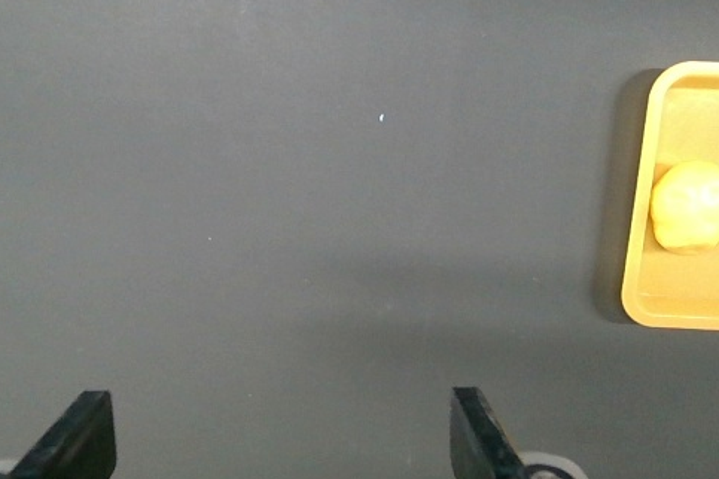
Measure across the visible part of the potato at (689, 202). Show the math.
Real span ~ 8.5 cm
Opposite edges: (689, 161), (689, 250)
Span in pixels = 250 - 161 = 89 px
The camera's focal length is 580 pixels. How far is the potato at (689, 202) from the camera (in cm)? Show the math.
Depth = focal length * real span / span in pixels = 580 * 8.5 / 89 = 55.4 cm
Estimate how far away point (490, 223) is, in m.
0.599
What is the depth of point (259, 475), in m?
0.660
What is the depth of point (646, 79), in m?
0.568
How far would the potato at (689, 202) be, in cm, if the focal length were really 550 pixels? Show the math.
Depth = focal length * real span / span in pixels = 550 * 8.5 / 89 = 52.5 cm
